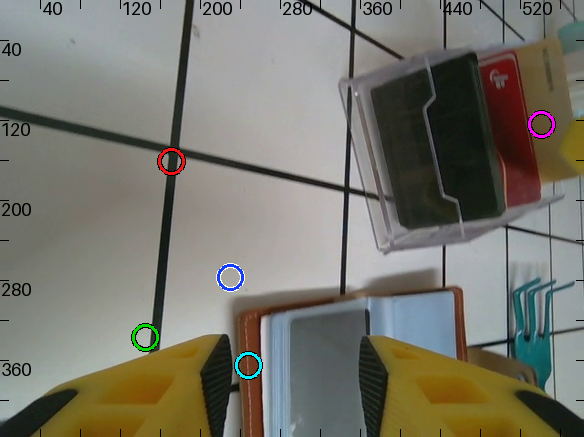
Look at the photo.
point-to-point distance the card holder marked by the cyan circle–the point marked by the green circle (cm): 4.4
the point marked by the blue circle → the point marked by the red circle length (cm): 5.6
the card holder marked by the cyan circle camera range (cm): 15.3
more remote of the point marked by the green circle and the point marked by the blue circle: point marked by the blue circle
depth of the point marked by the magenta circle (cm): 21.9
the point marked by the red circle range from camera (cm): 14.9
